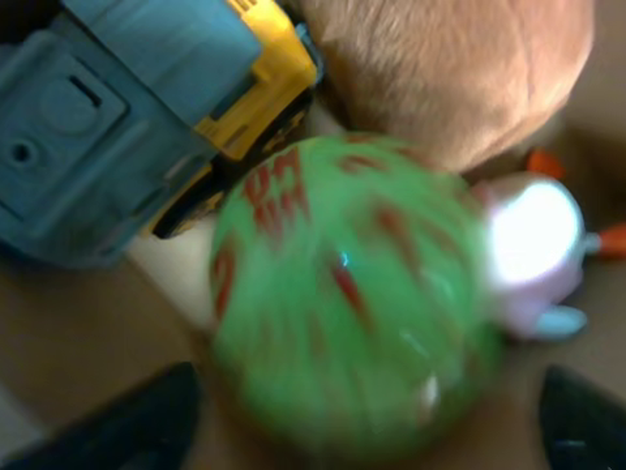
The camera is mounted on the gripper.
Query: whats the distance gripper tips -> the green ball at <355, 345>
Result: Something like 0.9 centimeters.
